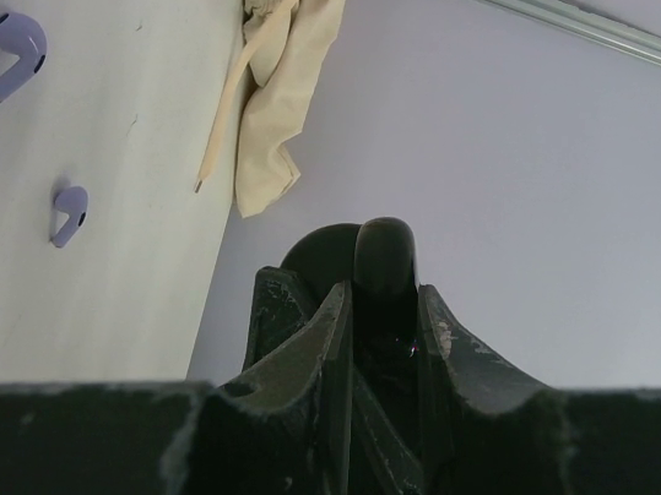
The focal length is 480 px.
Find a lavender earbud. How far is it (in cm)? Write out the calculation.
Pixel: (19, 34)
Edge pixels: (19, 14), (19, 86)
Apparent size = 86 - 14 = 72 px
Physical size ≈ 2.5 cm
Depth = focal length * physical size / apparent size = 480 * 2.5 / 72 = 16.7 cm
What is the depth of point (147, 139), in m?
0.322
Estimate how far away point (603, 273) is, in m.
0.790
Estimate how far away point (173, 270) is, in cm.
47.1
